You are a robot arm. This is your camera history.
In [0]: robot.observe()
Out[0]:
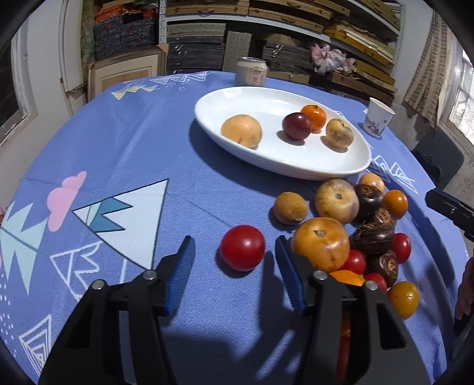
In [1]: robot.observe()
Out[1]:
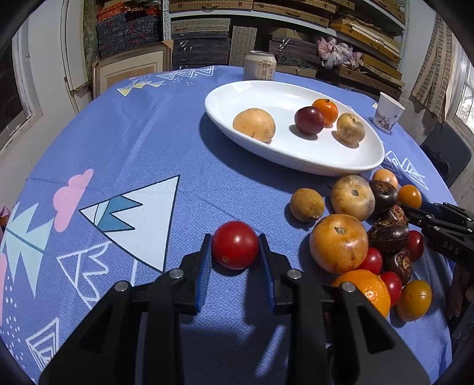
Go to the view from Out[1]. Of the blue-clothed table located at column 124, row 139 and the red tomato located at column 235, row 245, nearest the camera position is the red tomato.
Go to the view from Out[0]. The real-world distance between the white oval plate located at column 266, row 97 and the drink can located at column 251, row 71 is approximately 2.4 inches.
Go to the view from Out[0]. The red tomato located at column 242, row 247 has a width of 1.2 inches.
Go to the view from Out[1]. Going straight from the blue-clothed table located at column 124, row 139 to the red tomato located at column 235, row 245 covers 8.1 inches.
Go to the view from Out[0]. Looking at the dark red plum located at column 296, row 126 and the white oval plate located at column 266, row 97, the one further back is the white oval plate.
